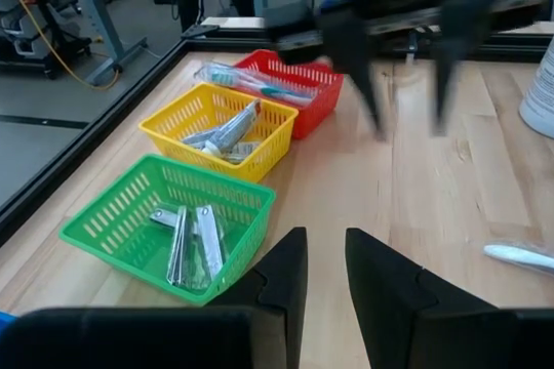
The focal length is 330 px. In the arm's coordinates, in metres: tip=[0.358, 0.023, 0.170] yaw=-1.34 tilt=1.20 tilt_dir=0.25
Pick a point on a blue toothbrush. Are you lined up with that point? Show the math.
Blue toothbrush: at (546, 260)
Going straight down, the gripper lands: below the picture
Offset right in the picture ≈ 0.195 m
Offset up in the picture ≈ 0.102 m
Picture right, in the arm's axes = (cos(yaw), sin(yaw)) = (cos(-1.34), sin(-1.34)) = (0.229, -0.973)
Picture up, in the arm's axes = (-sin(yaw), cos(yaw)) = (0.973, 0.229)
Move = offset right × picture right + offset up × picture up = 0.195 × (0.229, -0.973) + 0.102 × (0.973, 0.229) = (0.144, -0.166) m
Goal = tip + move = (0.358, 0.023) + (0.144, -0.166) = (0.502, -0.143) m
Distance to move = √(0.144² + (-0.166)²) = 0.220 m
Lined up (within 0.02 m)? 0.220 ≥ 0.02, so no
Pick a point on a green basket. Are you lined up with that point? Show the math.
Green basket: at (193, 231)
Going straight down, the gripper lands: below the picture
Offset right in the picture ≈ -0.118 m
Offset up in the picture ≈ 0.141 m
Picture right, in the arm's axes = (cos(yaw), sin(yaw)) = (cos(-1.34), sin(-1.34)) = (0.229, -0.973)
Picture up, in the arm's axes = (-sin(yaw), cos(yaw)) = (0.973, 0.229)
Move = offset right × picture right + offset up × picture up = -0.118 × (0.229, -0.973) + 0.141 × (0.973, 0.229) = (0.110, 0.147) m
Goal = tip + move = (0.358, 0.023) + (0.110, 0.147) = (0.468, 0.170) m
Distance to move = √(0.110² + 0.147²) = 0.184 m
Lined up (within 0.02 m)? 0.184 ≥ 0.02, so no
